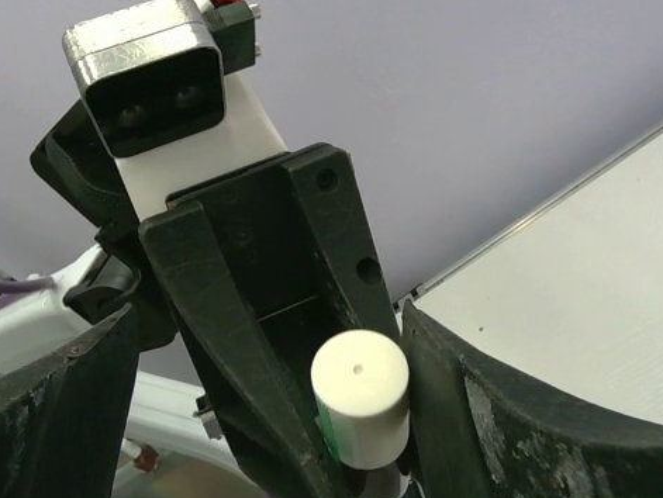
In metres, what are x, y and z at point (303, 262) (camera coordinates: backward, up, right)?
(-0.196, -0.005, -0.010)

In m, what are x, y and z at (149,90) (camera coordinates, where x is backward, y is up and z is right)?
(-0.159, 0.047, -0.054)

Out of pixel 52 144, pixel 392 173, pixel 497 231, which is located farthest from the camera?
pixel 497 231

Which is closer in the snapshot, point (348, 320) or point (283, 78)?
point (348, 320)

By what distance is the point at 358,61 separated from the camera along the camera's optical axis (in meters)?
0.597

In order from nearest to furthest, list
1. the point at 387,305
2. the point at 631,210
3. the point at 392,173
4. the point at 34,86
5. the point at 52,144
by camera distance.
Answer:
the point at 387,305 < the point at 52,144 < the point at 34,86 < the point at 631,210 < the point at 392,173

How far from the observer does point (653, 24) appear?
2.086 feet

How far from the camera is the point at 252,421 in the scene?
0.587 ft

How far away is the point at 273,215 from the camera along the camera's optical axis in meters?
0.189

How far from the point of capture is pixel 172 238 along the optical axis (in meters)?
0.166

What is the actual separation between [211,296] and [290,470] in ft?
0.188

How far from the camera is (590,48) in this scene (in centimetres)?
63.6

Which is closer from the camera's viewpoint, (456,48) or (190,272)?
(190,272)

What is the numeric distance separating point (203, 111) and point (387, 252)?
1.844 feet

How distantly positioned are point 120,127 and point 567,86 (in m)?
0.612

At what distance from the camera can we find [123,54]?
0.149 m

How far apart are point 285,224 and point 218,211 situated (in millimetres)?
23

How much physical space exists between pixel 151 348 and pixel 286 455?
18.0 centimetres

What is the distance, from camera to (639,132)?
70.0 centimetres

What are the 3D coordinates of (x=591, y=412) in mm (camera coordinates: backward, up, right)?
(-82, -24, 37)

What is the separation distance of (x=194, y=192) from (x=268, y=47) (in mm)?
435

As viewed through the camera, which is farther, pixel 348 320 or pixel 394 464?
pixel 348 320

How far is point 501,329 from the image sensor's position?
0.582 m
